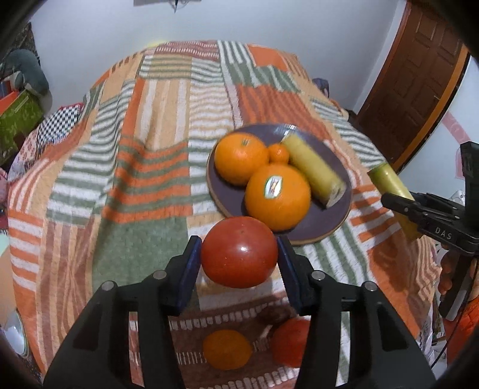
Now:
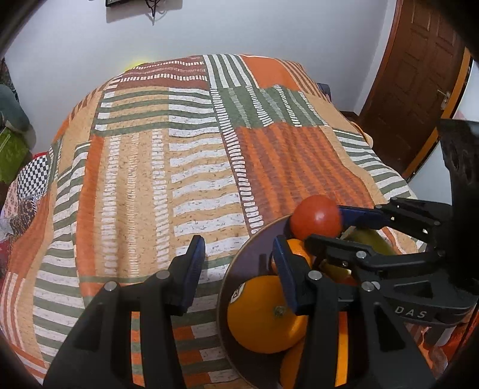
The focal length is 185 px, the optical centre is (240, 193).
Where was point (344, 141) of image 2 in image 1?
[317, 106]
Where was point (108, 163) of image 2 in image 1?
[147, 93]
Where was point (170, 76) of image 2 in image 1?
[192, 51]
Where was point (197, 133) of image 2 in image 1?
[209, 84]
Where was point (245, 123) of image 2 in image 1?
[242, 83]
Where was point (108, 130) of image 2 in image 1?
[149, 76]
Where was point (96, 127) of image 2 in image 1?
[140, 73]
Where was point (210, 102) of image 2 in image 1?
[220, 69]
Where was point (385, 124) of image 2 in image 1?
[381, 124]
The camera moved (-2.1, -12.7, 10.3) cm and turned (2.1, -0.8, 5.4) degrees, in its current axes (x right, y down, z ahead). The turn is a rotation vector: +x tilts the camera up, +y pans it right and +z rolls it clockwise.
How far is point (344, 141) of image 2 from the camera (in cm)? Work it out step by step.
Match in image 1: (317, 106)
Lens distortion: too large to triangulate
Depth ≈ 31.0 cm
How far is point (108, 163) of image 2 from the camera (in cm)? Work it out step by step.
Match in image 1: (147, 93)
Lens distortion: too large to triangulate
Depth ≈ 18.9 cm
